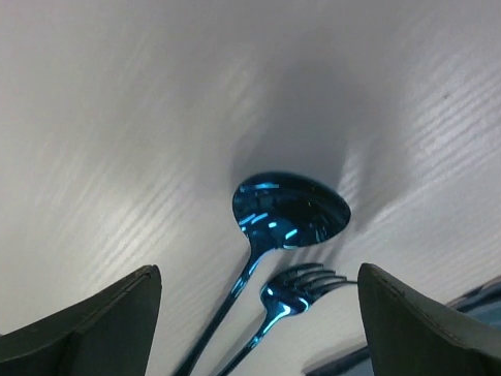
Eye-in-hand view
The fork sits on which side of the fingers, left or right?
right
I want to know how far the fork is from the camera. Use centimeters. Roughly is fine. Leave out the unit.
18
